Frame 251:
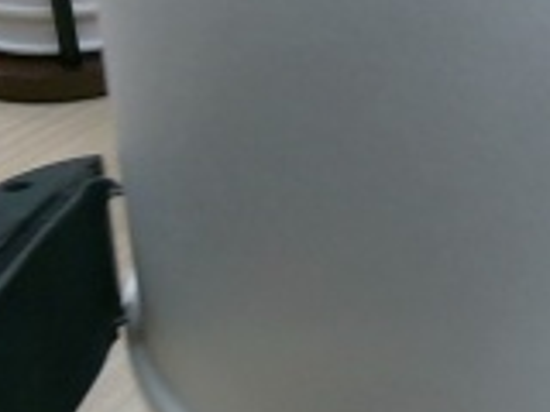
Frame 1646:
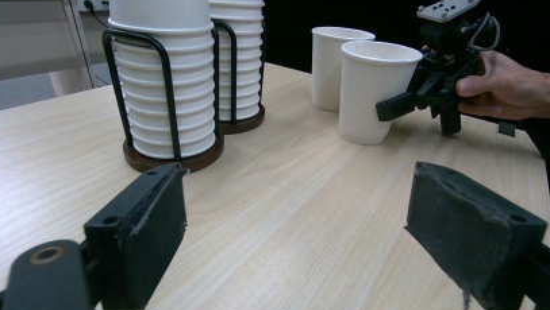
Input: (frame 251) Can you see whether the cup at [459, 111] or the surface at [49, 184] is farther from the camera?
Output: surface at [49, 184]
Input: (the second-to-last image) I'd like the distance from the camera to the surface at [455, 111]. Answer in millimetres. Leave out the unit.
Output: 52
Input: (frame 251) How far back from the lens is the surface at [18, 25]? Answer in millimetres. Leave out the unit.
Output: 270
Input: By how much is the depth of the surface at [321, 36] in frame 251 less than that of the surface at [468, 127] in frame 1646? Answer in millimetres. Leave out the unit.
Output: 369
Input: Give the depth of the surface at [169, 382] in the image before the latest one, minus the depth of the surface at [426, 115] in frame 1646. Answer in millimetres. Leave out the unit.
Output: -371
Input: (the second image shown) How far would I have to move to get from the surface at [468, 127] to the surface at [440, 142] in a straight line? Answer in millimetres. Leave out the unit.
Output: 77
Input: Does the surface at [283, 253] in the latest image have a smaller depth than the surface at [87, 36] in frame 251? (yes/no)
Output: Yes
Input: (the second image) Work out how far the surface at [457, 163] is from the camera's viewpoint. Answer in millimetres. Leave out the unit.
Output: 341
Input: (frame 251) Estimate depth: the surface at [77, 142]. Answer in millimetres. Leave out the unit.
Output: 263
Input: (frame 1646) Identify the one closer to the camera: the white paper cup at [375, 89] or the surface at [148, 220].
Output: surface at [148, 220]
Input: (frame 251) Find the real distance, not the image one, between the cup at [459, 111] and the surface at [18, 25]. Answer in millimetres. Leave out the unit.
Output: 246
